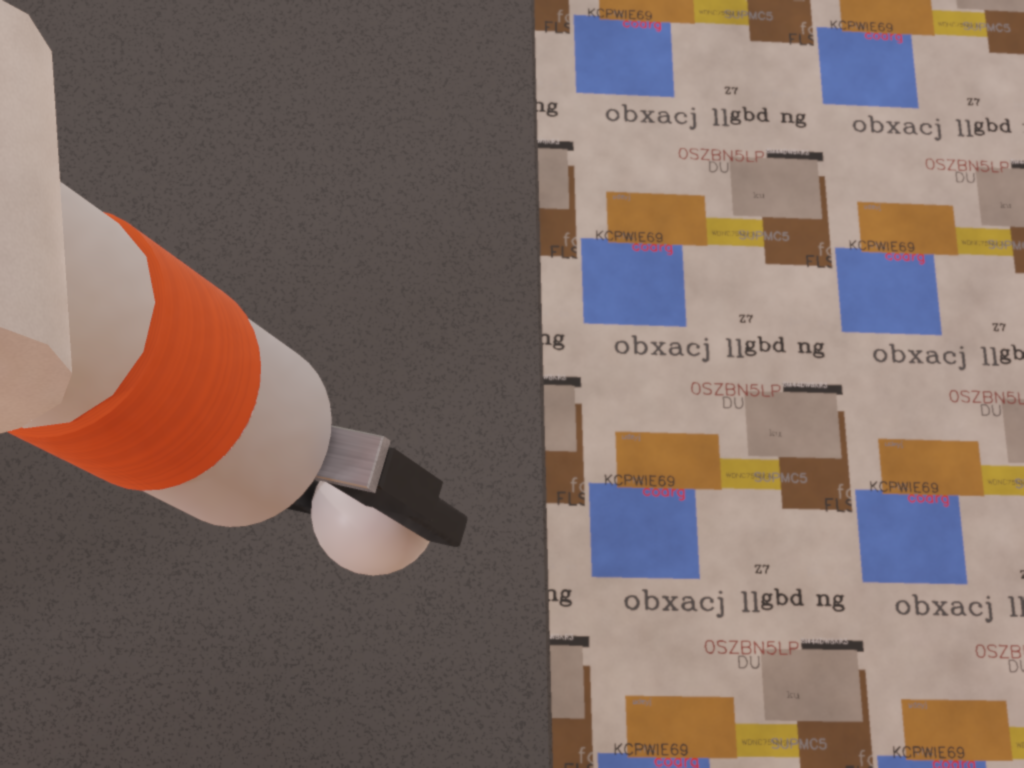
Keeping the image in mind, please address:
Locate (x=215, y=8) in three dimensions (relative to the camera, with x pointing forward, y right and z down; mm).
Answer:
(1001, -138, -175)

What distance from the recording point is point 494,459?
0.93m

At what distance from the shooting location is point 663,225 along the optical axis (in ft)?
5.84

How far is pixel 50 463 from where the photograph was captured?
907 millimetres

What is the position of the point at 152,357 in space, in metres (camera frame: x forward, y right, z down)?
(0.534, -0.089, -0.007)

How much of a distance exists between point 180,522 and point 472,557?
12.4cm

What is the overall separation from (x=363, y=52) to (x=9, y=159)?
55.0cm

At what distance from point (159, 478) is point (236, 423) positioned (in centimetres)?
2.5

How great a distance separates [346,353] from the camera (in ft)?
3.09

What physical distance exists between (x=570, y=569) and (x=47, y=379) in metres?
1.20

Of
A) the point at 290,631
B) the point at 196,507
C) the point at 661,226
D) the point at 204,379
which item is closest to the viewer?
the point at 204,379

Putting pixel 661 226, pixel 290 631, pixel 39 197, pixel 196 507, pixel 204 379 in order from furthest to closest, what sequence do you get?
pixel 661 226
pixel 290 631
pixel 196 507
pixel 204 379
pixel 39 197

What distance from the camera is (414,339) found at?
3.112ft

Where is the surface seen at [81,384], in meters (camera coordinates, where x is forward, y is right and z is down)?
(0.520, -0.104, 0.000)

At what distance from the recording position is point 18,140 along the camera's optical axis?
0.47 meters

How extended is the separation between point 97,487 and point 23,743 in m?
0.11

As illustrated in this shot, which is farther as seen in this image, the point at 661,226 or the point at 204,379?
the point at 661,226

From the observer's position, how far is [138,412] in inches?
21.31

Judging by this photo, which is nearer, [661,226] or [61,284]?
[61,284]

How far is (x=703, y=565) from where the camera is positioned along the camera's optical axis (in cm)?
166.8

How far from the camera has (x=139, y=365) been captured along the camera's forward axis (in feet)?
1.75
